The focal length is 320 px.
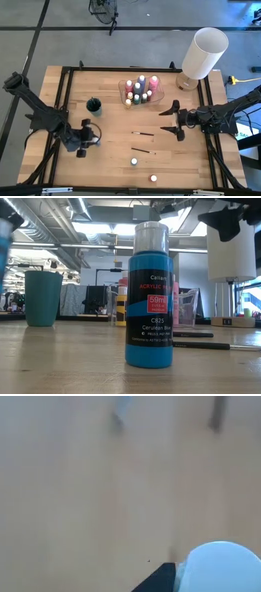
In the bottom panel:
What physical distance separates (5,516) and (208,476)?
17.0 cm

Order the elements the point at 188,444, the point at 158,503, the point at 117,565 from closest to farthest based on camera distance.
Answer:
1. the point at 117,565
2. the point at 158,503
3. the point at 188,444

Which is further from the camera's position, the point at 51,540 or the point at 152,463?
the point at 152,463

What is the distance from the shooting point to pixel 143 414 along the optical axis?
31.4 centimetres

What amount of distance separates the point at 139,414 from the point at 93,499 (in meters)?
0.10

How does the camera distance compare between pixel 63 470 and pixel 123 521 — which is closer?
pixel 123 521

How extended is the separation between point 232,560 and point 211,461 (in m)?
0.20

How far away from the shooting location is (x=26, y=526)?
273 millimetres

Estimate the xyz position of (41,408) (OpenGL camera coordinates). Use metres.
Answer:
(-0.082, 0.080, -0.333)

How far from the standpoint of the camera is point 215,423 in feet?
0.98

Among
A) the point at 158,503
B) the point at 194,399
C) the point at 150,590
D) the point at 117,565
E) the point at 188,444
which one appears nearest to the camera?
the point at 150,590

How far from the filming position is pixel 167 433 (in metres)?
0.30

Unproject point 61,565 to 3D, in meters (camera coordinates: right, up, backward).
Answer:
(-0.051, -0.054, -0.253)

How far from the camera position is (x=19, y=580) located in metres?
0.25

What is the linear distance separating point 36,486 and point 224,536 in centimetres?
16.2

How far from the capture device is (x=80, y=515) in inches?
10.68

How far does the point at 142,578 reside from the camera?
23.9cm

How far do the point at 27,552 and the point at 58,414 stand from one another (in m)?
0.14

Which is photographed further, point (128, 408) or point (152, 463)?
point (128, 408)

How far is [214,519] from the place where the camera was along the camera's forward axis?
0.831ft

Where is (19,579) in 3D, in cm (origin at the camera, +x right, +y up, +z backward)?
(-8.1, -6.4, -25.3)

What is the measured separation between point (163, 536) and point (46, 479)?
0.11 metres

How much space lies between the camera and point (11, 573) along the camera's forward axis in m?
0.26
